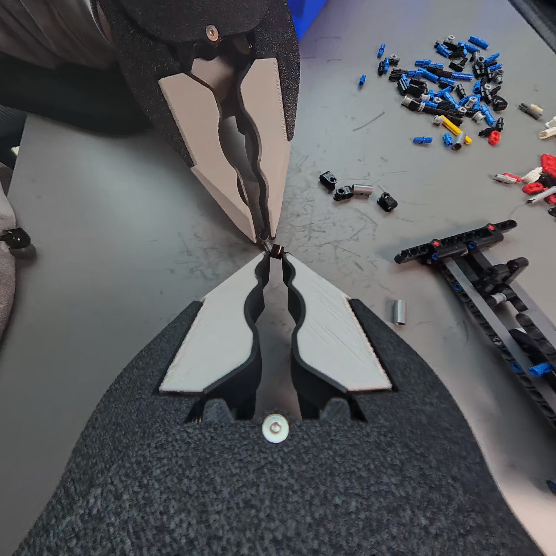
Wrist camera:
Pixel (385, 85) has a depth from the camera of 0.249 metres.
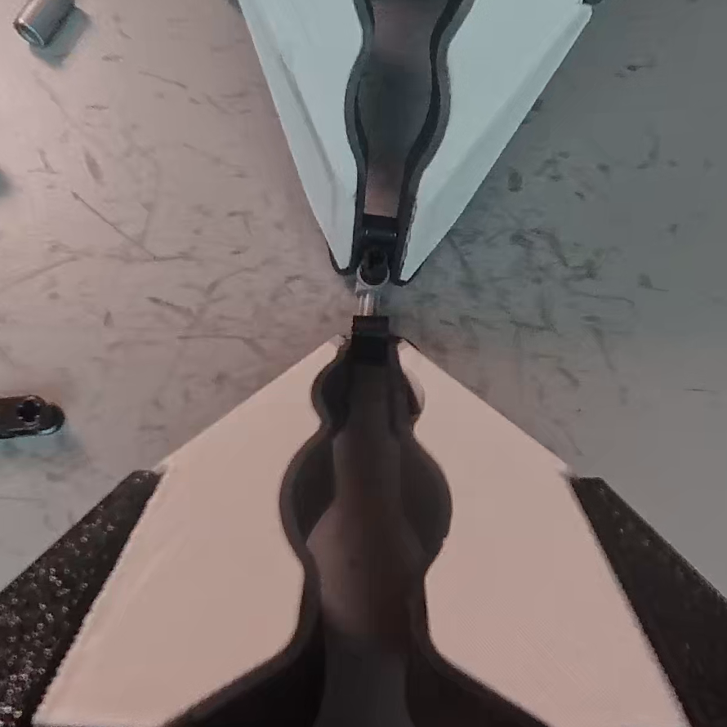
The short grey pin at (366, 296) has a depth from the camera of 0.159 metres.
